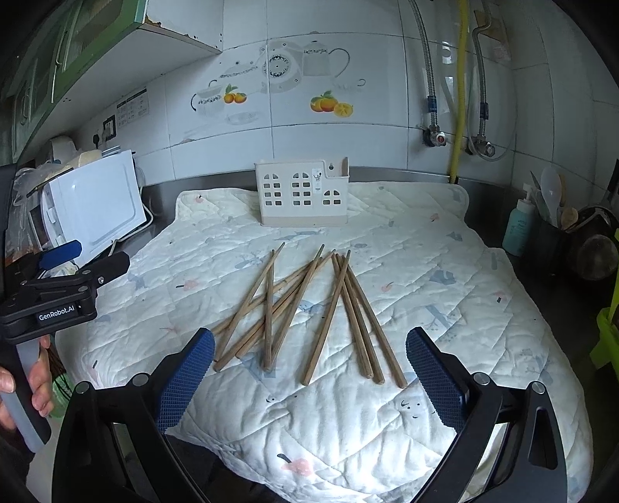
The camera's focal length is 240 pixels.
proximity winner the spot at pixel <208, 176> vs the spot at pixel <122, 278>	the spot at pixel <122, 278>
shallower of the spot at pixel <257, 300> and the spot at pixel <231, 77>	the spot at pixel <257, 300>
camera-to-spot at pixel <458, 227> distance	48.2 centimetres
the spot at pixel <363, 68> z-depth	40.4 centimetres
depth to the spot at pixel <496, 239>	44.5 centimetres
Distance (the spot at pixel <257, 300>, the spot at pixel <458, 227>)	47.8 centimetres
Distance (the spot at pixel <208, 176>, the spot at pixel <231, 77>)	28.5 centimetres
